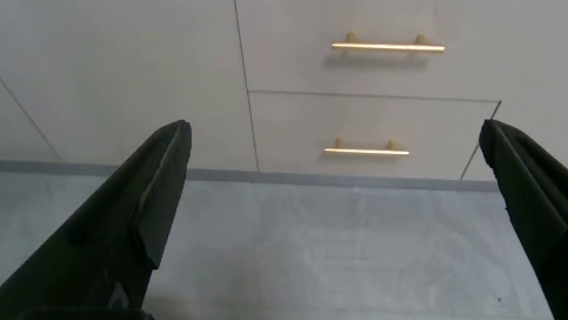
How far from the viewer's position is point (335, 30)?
0.479 m

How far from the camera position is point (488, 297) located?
67.5 cm

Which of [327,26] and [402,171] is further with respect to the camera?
[402,171]

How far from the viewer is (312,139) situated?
646mm

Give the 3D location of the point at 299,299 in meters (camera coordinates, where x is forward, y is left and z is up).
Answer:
(0.694, -0.029, -0.246)

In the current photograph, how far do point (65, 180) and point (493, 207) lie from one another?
2.899ft

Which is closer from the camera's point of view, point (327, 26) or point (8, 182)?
point (327, 26)

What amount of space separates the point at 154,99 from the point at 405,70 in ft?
1.247

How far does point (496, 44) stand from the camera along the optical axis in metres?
0.474

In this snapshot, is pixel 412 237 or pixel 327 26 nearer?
pixel 327 26

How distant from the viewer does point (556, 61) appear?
485mm

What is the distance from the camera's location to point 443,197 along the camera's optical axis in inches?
30.19

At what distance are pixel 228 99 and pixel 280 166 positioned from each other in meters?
0.178

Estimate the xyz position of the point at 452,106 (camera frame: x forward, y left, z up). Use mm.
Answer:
(563, -256, 81)

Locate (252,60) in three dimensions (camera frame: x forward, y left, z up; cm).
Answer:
(53.0, 4.3, 13.9)

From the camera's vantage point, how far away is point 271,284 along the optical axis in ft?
2.323

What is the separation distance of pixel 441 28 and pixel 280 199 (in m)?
0.452

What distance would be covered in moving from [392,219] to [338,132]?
0.234 m

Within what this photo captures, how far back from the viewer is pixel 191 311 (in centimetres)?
69.8

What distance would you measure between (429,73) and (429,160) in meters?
0.200

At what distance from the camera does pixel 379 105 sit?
0.574m
